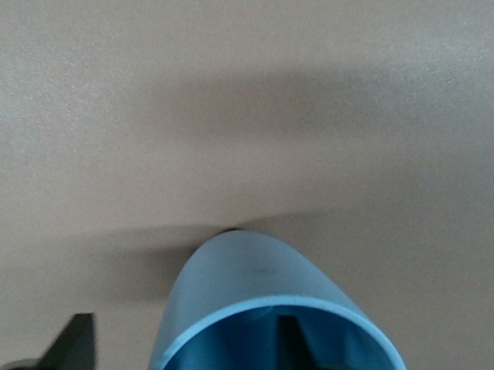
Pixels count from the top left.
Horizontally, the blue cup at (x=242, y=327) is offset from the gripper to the right.
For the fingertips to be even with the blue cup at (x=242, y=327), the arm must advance 4.2 centimeters.
